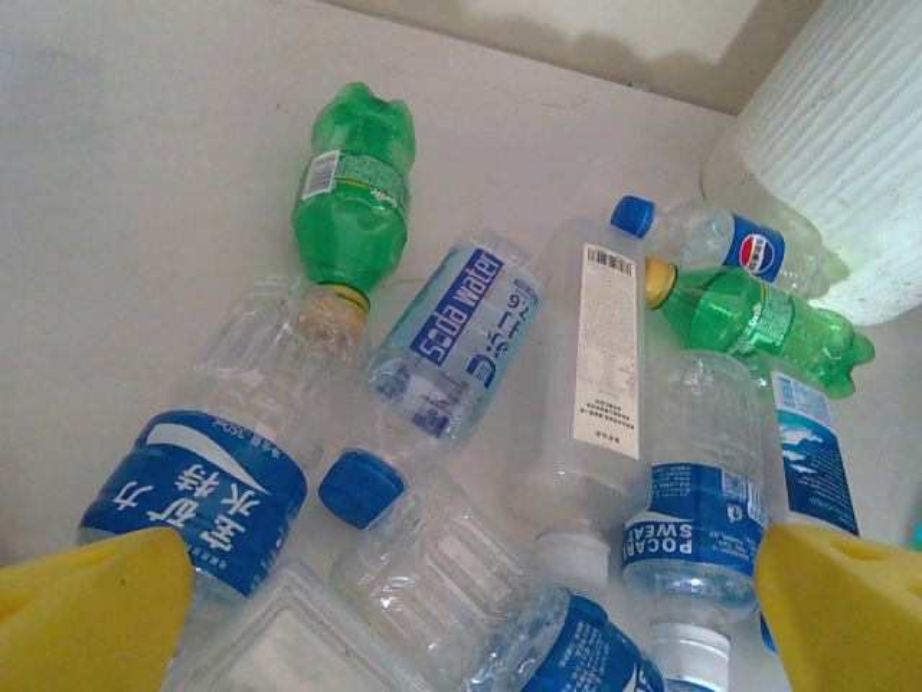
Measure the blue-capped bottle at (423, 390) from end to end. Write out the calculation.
Physical size ≈ 15.9 cm
Edge pixels: (345, 521), (512, 243)
Size in pixels = √((512 − 345)² + (521 − 243)²) = 324 px
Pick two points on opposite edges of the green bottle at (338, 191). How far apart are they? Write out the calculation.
Physical size ≈ 5.5 cm
Edge pixels: (301, 182), (408, 208)
Size in pixels = √((408 − 301)² + (208 − 182)²) = 110 px
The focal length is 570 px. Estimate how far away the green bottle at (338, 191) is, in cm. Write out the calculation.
Depth = focal length × physical size ÷ size in pixels = 570 × 5.5 ÷ 110 = 28.5 cm
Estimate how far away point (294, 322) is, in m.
0.226
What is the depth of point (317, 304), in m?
0.235
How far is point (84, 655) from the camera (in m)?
0.071
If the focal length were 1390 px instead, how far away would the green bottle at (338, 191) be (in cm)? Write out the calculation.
Depth = focal length × physical size ÷ size in pixels = 1390 × 5.5 ÷ 110 = 69.5 cm
